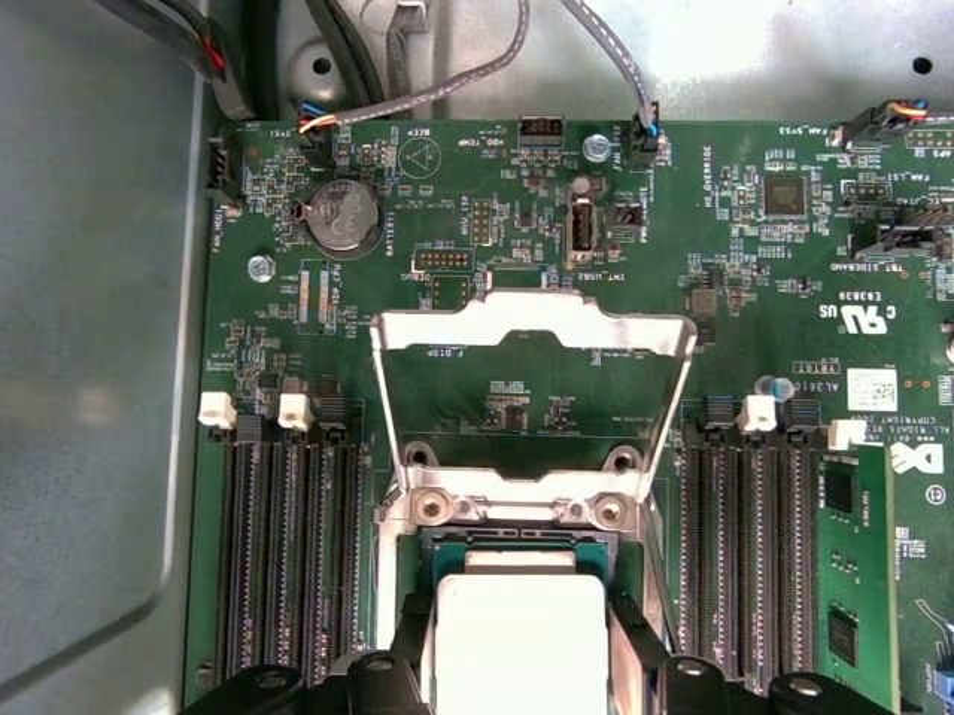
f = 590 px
Question: Jaw opening for the coin battery @ (x=339, y=218)? In m, please.
Answer: 0.021m

Question: How far away from the viewer does the cpu cover @ (x=531, y=316) sit? In m, please.
Answer: 0.107m

Question: Find the depth of the coin battery @ (x=339, y=218). In m, please.
Answer: 0.163m

